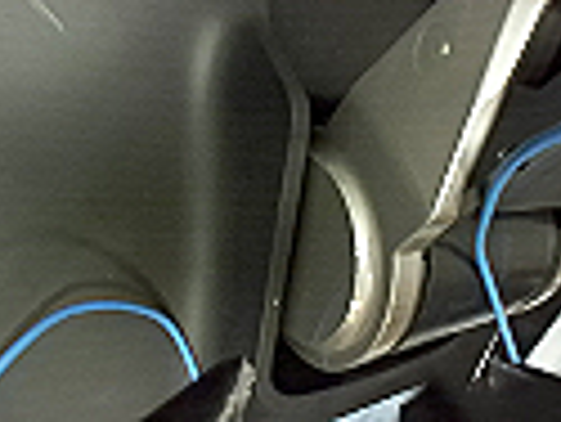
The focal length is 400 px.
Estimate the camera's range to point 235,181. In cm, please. That's 20.3 cm.
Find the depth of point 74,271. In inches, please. 7.4 in or so.
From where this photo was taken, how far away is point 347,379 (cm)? Its depth is about 26.2 cm.
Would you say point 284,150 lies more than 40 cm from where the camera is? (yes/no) no
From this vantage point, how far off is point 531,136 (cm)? Close to 13.4 cm.
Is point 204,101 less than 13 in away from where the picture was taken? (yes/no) yes
